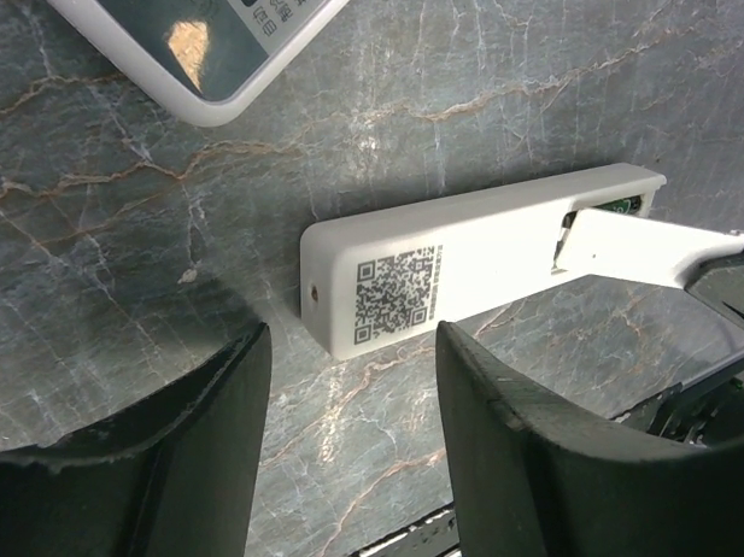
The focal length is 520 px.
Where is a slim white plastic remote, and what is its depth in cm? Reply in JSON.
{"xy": [408, 267], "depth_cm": 14.1}
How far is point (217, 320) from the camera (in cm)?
14.1
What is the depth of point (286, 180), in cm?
13.3
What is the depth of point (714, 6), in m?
0.202
